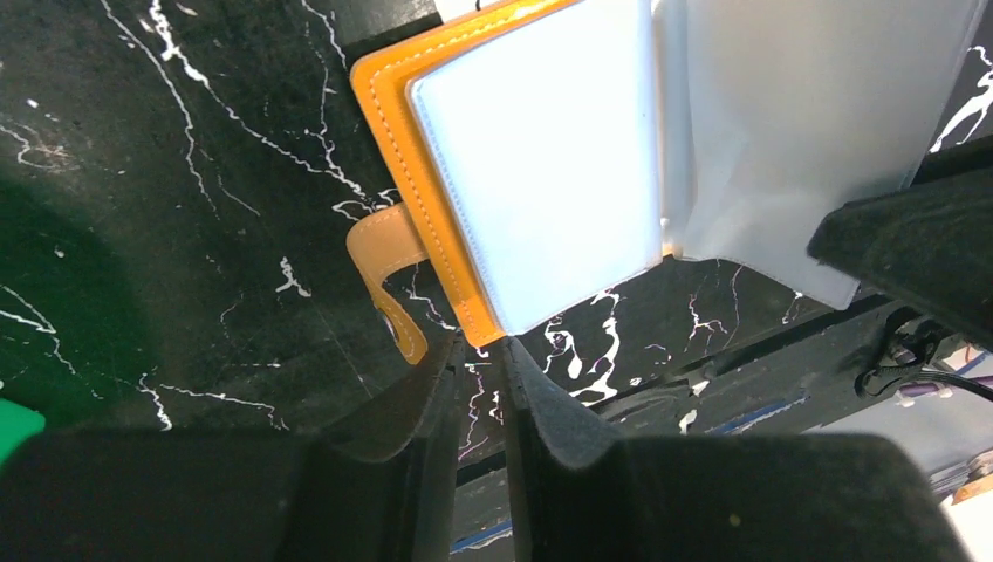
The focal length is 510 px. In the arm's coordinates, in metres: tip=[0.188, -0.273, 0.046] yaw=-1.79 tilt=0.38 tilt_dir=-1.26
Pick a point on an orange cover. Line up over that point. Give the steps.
Orange cover: pixel (402, 63)
Where the gripper would land: (459, 303)
Gap right in the picture ~ -0.010 m
Gap up in the picture ~ 0.075 m
Picture right, in the arm's axes = (cos(yaw), sin(yaw)) = (cos(-1.79), sin(-1.79)) = (-0.217, -0.976)
Picture up, in the arm's axes = (-sin(yaw), cos(yaw)) = (0.976, -0.217)
Move = gap right * picture right + gap up * picture up = -0.010 * (-0.217, -0.976) + 0.075 * (0.976, -0.217) = (0.075, -0.007) m
New position = tip + move = (0.188, -0.273) + (0.075, -0.007) = (0.263, -0.280) m
Length of the move = sqrt(0.075**2 + (-0.007)**2) = 0.075 m
Lined up already (within 0.02 m)? 0.075 >= 0.02, so no
